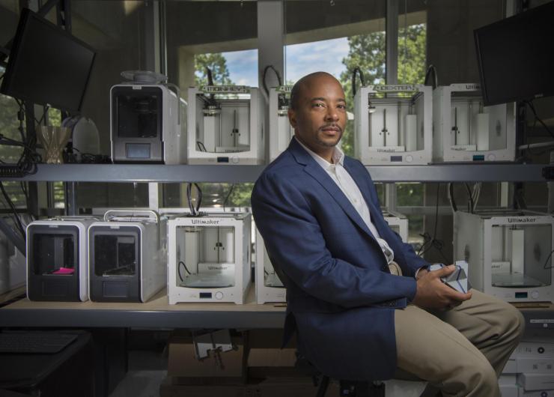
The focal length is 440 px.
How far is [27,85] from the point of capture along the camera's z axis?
6.25ft

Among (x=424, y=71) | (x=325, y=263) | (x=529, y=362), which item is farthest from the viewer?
(x=424, y=71)

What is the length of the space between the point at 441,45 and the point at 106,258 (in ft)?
8.68

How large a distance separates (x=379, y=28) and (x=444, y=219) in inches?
56.8

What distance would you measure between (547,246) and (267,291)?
1.28m

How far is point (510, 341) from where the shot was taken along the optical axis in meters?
1.39

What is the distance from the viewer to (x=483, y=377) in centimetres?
113

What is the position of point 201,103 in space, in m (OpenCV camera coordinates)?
(-0.37, -0.47, 2.15)

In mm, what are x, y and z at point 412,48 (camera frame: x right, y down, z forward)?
(934, -1038, 3031)

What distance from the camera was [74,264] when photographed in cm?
200

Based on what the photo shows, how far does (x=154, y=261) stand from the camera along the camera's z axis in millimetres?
2137

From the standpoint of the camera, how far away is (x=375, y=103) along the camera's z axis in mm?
2248

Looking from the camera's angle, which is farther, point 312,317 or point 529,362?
point 529,362

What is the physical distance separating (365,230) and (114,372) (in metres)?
1.73

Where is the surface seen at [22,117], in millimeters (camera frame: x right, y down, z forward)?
(-1406, -444, 2418)

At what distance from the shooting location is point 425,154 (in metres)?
2.00

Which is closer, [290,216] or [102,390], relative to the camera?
[290,216]

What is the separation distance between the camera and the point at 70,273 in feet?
6.61

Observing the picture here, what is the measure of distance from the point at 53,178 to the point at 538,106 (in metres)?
3.10

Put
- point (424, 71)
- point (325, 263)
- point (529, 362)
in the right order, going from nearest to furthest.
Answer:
point (325, 263), point (529, 362), point (424, 71)

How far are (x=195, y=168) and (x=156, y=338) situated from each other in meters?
1.47

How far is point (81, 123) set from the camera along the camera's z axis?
245cm

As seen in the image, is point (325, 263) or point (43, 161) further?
point (43, 161)
